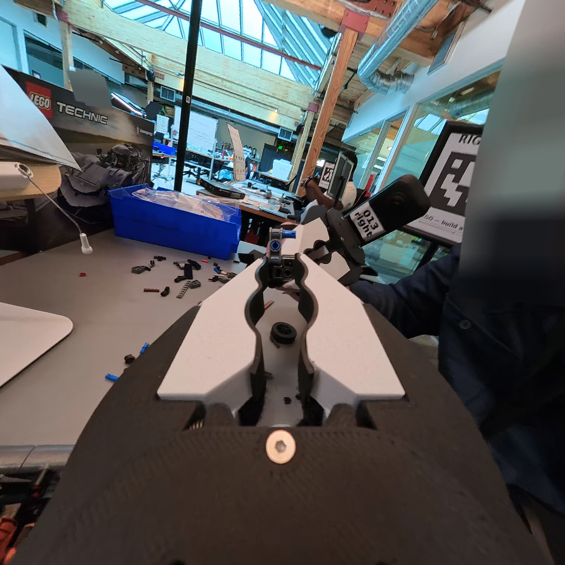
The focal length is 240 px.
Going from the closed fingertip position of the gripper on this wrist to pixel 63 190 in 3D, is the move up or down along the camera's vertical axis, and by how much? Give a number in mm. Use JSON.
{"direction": "up", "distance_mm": 150}

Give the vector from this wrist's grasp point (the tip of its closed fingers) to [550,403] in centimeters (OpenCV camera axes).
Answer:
(29.4, 14.8, 10.9)

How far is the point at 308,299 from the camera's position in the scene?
0.10m

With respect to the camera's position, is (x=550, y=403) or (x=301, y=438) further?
(x=550, y=403)

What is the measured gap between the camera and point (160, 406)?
0.06m

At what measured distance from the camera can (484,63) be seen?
2.43 m

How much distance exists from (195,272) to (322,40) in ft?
19.16

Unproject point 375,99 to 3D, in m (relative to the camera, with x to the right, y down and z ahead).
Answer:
(1.964, -3.845, 4.984)

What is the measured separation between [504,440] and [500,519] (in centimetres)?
36.0

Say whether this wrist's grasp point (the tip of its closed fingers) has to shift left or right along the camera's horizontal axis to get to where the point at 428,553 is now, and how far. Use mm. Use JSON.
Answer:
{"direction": "right", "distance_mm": 23}

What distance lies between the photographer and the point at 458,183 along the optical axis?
660 mm

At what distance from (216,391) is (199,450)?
1.6 centimetres

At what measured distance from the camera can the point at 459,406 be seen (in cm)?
6.0

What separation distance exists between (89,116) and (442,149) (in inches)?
33.28

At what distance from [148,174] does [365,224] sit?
27.09 inches

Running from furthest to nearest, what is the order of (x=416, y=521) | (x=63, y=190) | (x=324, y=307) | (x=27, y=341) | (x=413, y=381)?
(x=63, y=190) → (x=27, y=341) → (x=324, y=307) → (x=413, y=381) → (x=416, y=521)

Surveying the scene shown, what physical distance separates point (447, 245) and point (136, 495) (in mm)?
848

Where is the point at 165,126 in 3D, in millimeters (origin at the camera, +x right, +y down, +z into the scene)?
(-2384, -3162, 4820)

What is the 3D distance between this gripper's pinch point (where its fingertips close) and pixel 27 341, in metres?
0.31

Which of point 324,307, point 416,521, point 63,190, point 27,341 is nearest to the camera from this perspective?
point 416,521

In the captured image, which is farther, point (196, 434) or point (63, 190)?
point (63, 190)

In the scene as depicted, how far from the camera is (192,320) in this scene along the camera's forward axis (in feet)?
0.28

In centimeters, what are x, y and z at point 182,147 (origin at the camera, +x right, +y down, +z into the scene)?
(-60.8, -82.5, 144.6)

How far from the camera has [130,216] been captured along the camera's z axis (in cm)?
53.7

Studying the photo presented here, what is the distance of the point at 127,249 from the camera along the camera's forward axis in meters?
0.52

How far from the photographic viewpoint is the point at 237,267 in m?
0.61

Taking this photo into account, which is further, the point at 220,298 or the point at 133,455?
the point at 220,298
